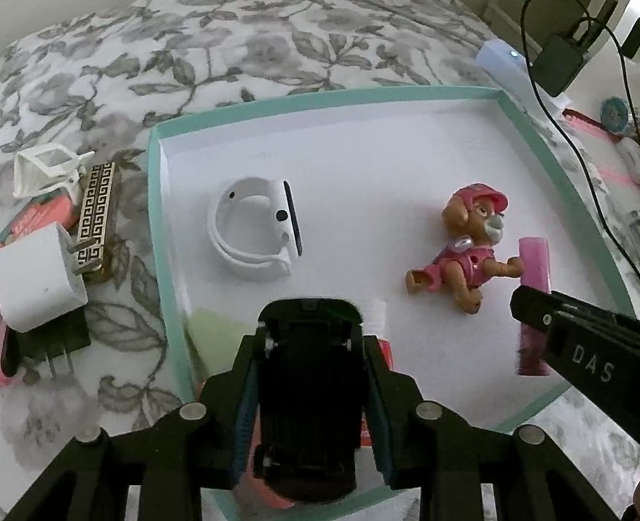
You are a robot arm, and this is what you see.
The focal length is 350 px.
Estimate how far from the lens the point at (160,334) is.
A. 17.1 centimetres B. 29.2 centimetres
A
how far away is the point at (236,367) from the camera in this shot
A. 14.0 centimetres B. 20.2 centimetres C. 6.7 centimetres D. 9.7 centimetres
D
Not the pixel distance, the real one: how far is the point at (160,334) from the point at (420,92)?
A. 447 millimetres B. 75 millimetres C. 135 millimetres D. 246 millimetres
D
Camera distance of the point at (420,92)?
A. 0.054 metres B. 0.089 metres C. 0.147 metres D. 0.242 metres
D
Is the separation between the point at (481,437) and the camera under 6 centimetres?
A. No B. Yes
A
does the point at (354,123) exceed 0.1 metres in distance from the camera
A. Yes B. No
A
